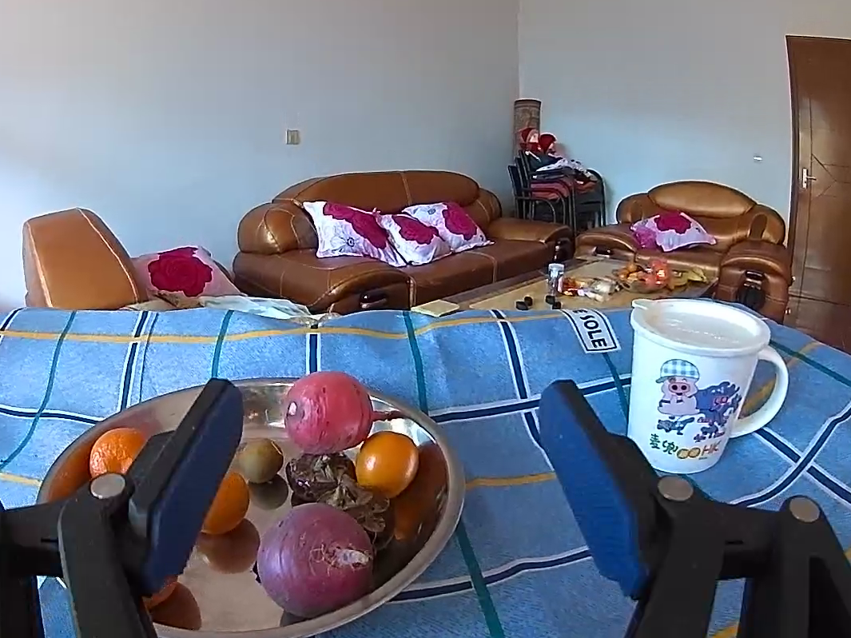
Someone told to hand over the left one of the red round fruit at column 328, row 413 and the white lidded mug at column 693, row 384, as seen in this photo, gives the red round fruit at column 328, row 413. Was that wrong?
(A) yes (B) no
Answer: (B)
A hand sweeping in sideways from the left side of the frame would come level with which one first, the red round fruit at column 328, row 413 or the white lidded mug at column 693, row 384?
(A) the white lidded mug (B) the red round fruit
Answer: (B)
